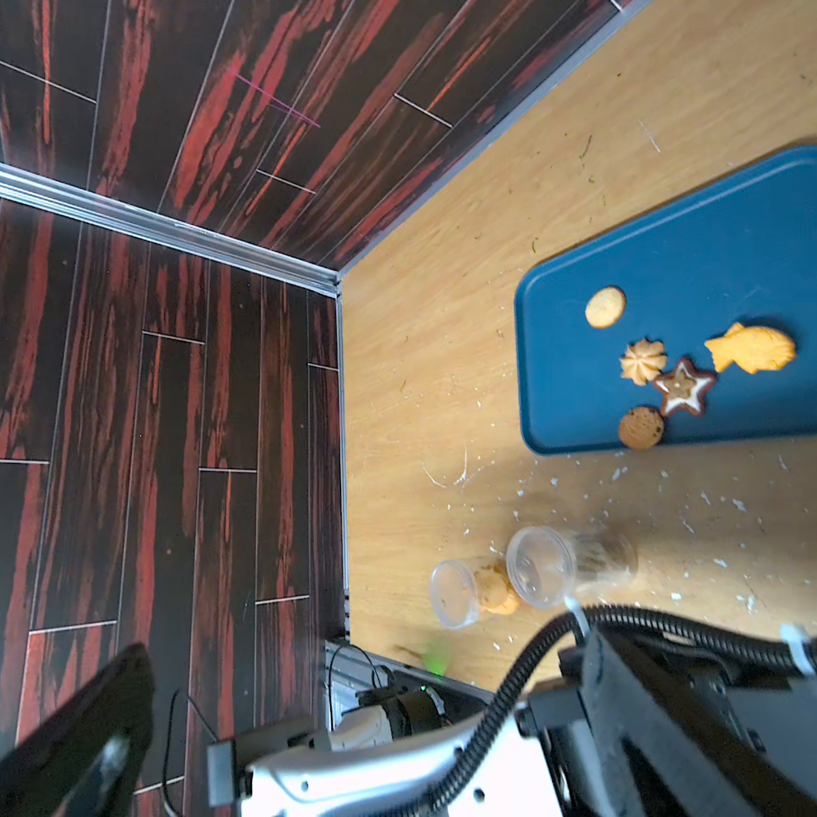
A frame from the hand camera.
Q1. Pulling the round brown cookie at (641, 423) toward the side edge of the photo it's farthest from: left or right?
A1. left

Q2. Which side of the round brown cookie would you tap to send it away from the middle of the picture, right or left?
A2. left

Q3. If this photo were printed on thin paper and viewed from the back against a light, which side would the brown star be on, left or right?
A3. left

